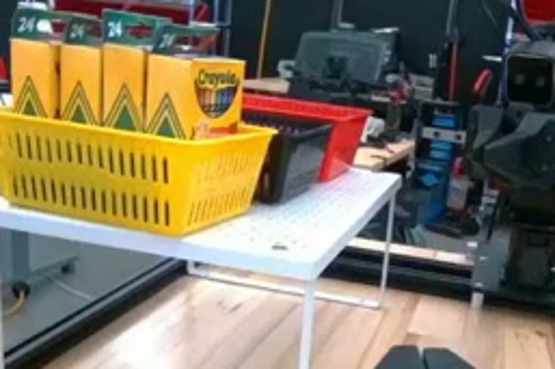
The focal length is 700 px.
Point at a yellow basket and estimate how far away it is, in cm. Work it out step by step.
Location: (102, 173)
Opposite edges: (118, 222), (124, 131)
Size in pixels = √((124 - 118)² + (222 - 131)²) = 91 px
Actual size ≈ 5.4 cm
Depth = focal length × actual size / size in pixels = 700 × 5.4 / 91 = 41.5 cm
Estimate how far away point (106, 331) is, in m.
0.59
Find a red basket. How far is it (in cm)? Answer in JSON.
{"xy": [346, 117], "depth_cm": 60.6}
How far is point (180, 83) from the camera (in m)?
0.39
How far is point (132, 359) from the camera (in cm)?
55.1
